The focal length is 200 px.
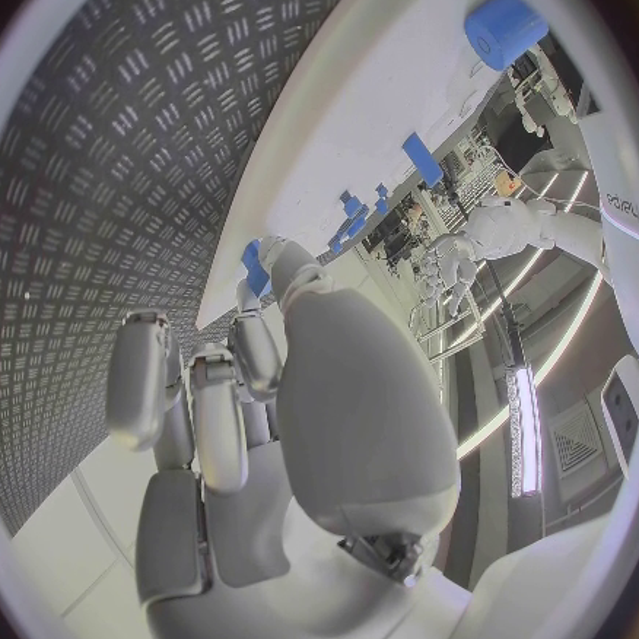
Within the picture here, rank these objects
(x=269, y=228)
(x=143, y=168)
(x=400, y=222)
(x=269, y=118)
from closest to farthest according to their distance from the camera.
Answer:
(x=143, y=168) < (x=269, y=118) < (x=269, y=228) < (x=400, y=222)

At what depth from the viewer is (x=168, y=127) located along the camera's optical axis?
3.1 centimetres

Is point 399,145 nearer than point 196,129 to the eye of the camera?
No

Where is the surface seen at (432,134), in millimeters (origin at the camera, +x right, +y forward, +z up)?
(147, 189, 186)

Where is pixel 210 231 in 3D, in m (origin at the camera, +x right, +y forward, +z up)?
(-0.050, 0.081, 0.034)

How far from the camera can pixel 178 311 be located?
11.2cm

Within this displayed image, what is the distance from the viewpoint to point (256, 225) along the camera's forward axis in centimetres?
10.4

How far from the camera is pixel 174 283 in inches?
3.38

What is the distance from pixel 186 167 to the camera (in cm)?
4.5

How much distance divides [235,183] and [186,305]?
0.081 metres

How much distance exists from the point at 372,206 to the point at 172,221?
341 mm

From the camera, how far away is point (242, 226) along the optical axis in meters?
0.097

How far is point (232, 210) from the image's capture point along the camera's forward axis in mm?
80

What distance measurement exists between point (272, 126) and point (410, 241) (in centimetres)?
212.8

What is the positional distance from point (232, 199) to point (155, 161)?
0.043m

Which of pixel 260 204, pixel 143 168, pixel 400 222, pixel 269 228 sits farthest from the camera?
pixel 400 222

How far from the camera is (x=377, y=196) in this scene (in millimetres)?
292

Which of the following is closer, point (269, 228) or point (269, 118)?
point (269, 118)

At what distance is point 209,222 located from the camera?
7.5 centimetres

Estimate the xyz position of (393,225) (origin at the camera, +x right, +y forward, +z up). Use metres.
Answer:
(0.739, 1.828, 0.744)

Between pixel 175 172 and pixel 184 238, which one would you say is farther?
pixel 184 238

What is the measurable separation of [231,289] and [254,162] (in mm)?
113
